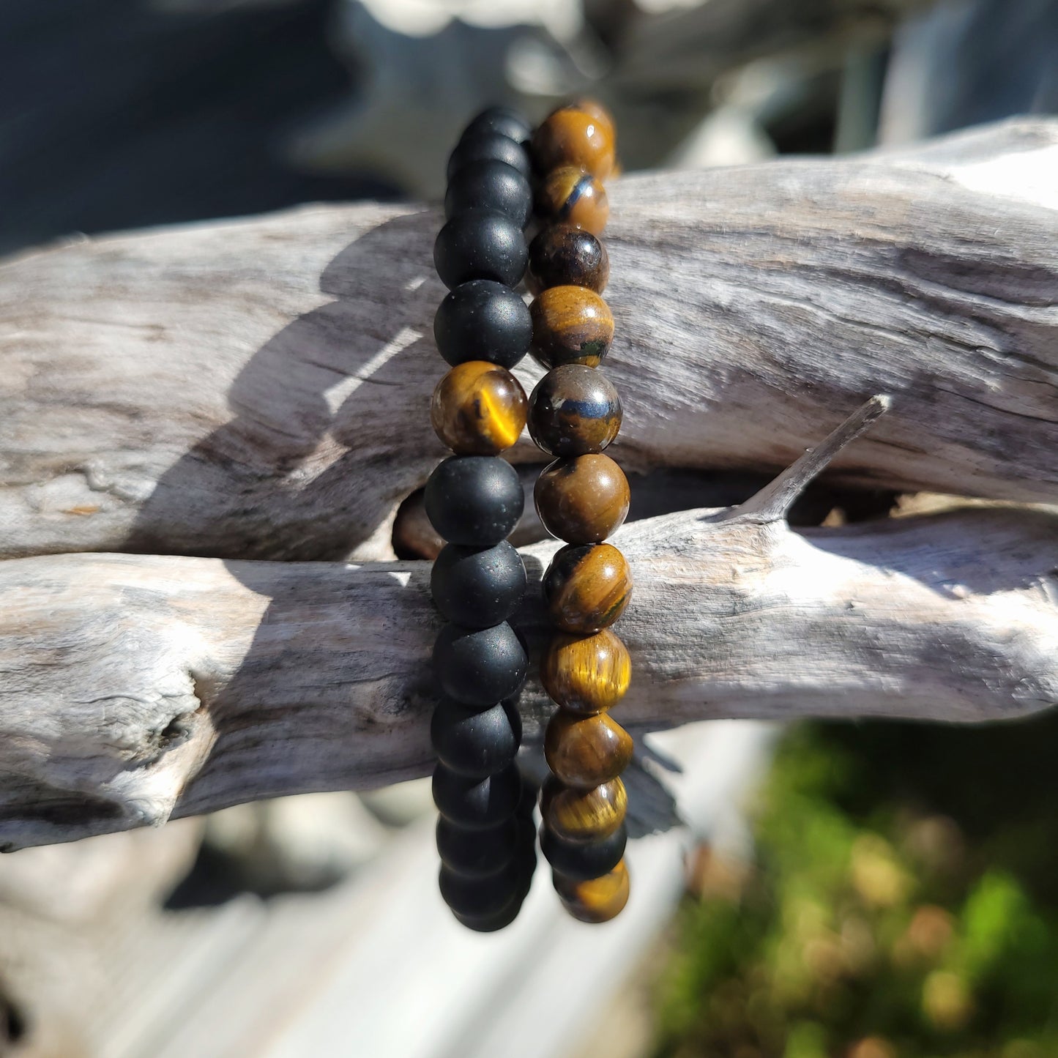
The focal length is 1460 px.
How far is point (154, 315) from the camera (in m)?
0.14
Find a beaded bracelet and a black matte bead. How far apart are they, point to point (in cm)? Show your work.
Beaded bracelet: at (495, 509), depth ≈ 12.0 cm
Black matte bead: at (482, 323), depth ≈ 12.2 cm
Gap across the image ≈ 1.6 cm
Depth gap = 12.2 − 12.0 = 0.2 cm
Distance = √(gap across the image² + depth gap²) = √(1.6² + 0.2²) = 1.6 cm
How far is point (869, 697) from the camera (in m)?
0.13
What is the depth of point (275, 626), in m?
0.13
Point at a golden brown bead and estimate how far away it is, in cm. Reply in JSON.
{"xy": [478, 408], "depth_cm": 12.0}
